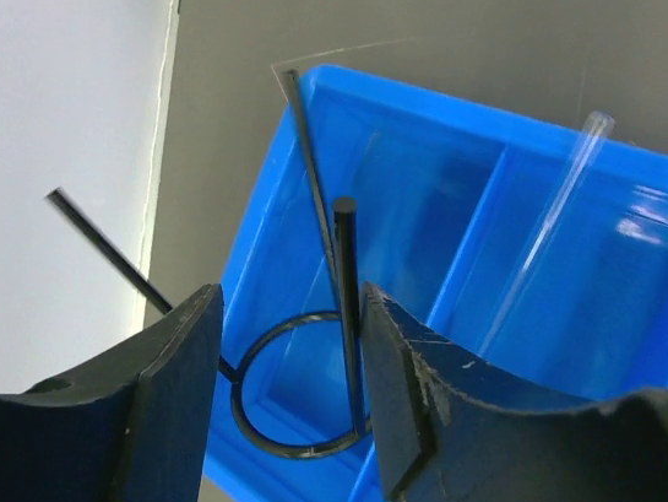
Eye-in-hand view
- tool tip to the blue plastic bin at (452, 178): 14.9cm
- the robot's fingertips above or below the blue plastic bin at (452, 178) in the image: below
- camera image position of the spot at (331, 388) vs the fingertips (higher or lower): lower
